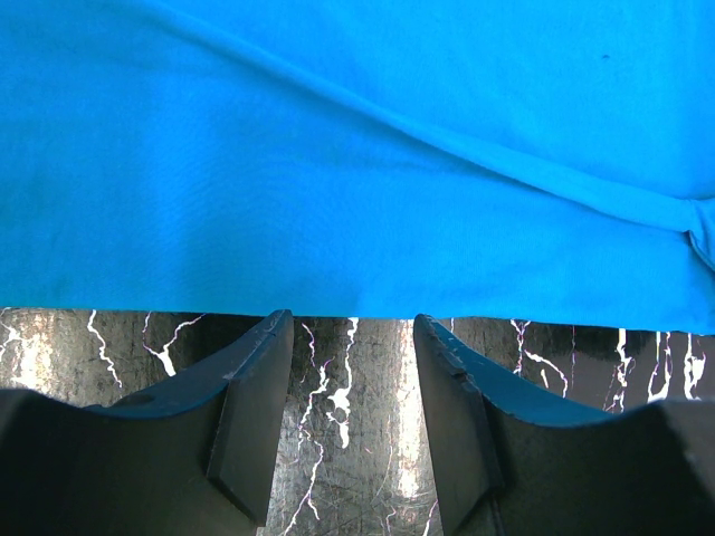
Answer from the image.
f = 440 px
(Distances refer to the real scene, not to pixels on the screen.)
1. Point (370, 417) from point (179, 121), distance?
approx 5.9 in
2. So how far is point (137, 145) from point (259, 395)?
~4.4 in
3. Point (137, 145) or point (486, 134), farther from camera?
That's point (486, 134).
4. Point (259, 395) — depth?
About 4.0 in.
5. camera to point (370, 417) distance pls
Looks like 7.8 in.
